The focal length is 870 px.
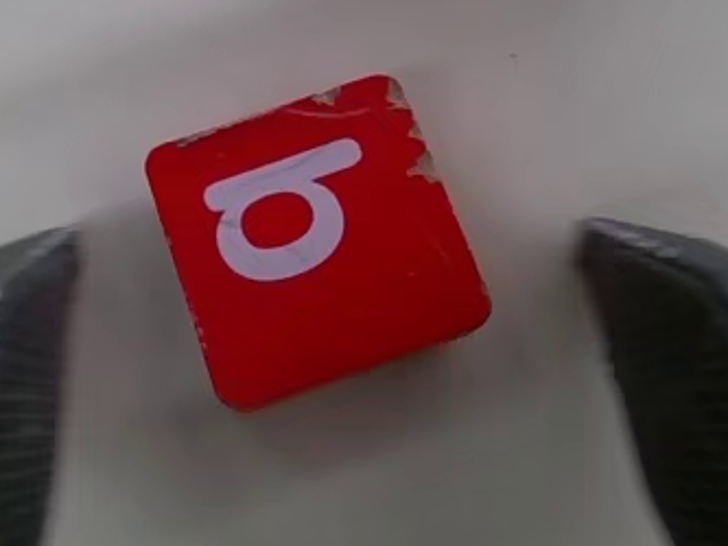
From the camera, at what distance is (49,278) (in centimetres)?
8.9

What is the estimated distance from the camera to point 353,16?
0.11 metres

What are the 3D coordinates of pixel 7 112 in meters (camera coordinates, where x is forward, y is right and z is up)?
(0.108, -0.047, 0.021)

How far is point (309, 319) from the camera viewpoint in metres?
0.09

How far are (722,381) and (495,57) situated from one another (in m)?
0.05

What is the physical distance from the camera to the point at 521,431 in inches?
4.04

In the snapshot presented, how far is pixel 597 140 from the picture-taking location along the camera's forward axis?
0.369 feet

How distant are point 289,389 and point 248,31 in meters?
0.05

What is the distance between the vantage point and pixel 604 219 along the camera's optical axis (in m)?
0.10

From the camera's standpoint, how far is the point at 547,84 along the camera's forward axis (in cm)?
11.4

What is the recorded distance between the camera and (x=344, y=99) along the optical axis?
0.326ft

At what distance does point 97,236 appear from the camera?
0.11 m

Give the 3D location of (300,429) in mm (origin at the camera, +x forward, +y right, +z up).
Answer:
(103, -8, -18)

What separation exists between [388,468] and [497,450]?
1.2cm

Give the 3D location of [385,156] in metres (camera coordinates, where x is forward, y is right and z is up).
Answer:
(0.098, 0.002, 0.013)

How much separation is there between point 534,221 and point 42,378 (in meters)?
0.06
